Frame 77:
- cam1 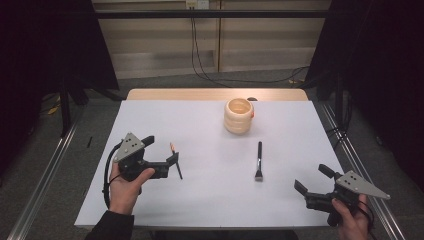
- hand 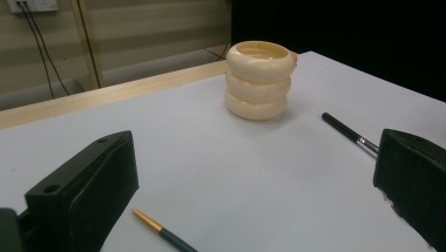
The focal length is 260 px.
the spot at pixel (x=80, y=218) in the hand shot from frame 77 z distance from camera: 63 mm
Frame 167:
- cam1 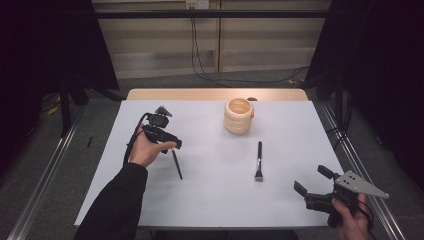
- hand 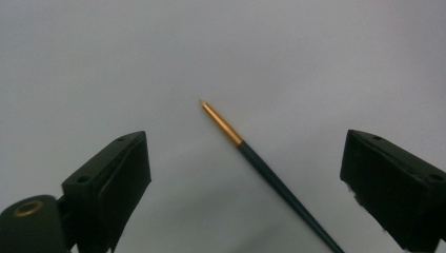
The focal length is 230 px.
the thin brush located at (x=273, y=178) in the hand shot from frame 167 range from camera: 159 mm
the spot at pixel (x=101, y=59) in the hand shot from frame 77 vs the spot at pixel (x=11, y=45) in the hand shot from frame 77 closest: the spot at pixel (x=11, y=45) in the hand shot from frame 77
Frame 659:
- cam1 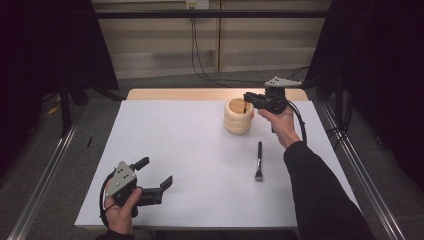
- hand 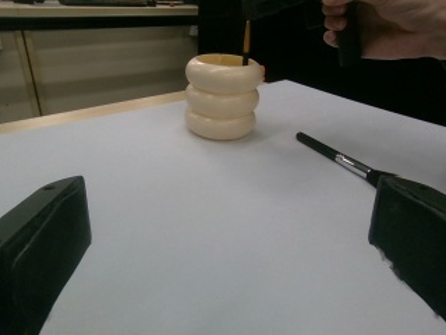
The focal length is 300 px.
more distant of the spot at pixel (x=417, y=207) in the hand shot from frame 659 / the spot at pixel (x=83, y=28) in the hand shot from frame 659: the spot at pixel (x=83, y=28) in the hand shot from frame 659
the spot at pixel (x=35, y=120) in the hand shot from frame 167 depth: 152 mm
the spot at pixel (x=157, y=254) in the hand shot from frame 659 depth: 234 mm
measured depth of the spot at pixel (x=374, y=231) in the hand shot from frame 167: 164 mm
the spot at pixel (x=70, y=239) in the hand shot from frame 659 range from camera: 75 mm
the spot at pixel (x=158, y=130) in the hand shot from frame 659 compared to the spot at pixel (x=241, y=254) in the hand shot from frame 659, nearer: the spot at pixel (x=241, y=254) in the hand shot from frame 659
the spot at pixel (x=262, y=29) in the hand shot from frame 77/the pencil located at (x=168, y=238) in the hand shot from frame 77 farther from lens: the spot at pixel (x=262, y=29) in the hand shot from frame 77
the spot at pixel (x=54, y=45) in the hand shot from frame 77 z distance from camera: 1275 mm
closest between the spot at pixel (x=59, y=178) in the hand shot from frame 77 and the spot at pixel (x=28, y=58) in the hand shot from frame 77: the spot at pixel (x=59, y=178) in the hand shot from frame 77
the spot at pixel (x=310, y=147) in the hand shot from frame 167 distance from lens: 166 mm
